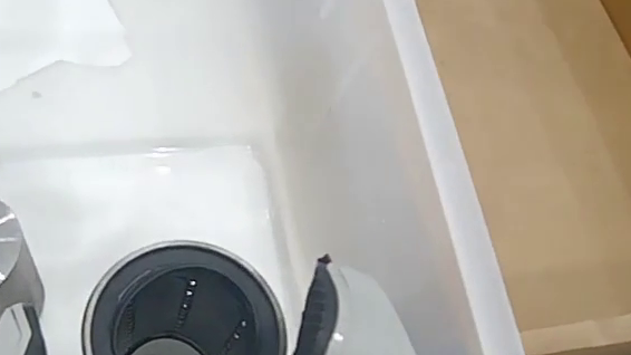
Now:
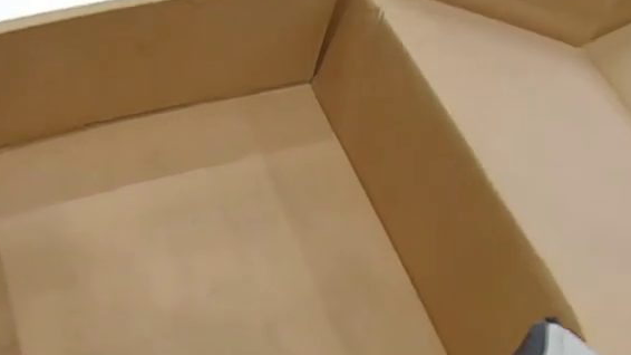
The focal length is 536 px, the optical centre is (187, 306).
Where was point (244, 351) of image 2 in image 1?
[478, 32]
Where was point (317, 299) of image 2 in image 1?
[533, 12]
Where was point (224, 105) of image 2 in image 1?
out of view
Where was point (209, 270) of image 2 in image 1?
out of view
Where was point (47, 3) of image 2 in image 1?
out of view
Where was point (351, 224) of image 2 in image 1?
out of view
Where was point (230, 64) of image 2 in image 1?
out of view
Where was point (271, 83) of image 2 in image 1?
out of view
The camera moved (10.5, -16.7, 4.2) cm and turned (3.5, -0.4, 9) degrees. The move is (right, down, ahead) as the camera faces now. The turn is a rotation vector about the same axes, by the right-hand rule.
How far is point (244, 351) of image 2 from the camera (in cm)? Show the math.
In image 1: (478, 32)
Lens distortion: too large to triangulate
Depth ≈ 23.2 cm
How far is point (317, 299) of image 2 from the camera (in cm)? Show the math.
In image 1: (533, 12)
Lens distortion: too large to triangulate
Depth ≈ 24.3 cm
